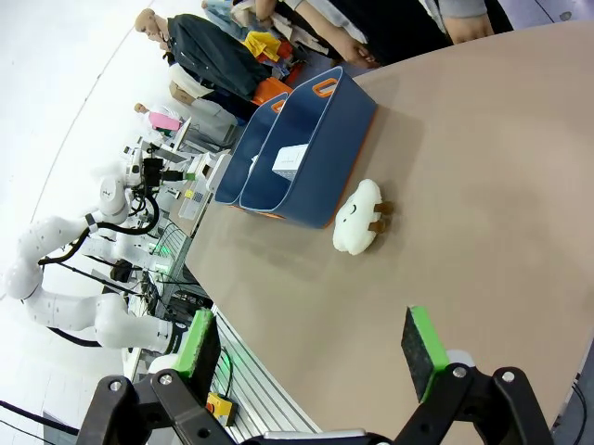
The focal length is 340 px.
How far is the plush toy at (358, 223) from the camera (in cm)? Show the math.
Actual span ≈ 9.1 cm
Endpoints: (338, 250), (380, 196)
Apparent span = sqrt((380 - 338)^2 + (250 - 196)^2) = 68 px
Depth = focal length * actual span / apparent span = 340 * 9.1 / 68 = 45.5 cm
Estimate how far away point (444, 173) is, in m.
0.39
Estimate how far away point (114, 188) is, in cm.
87.8
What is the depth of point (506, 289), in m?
0.27
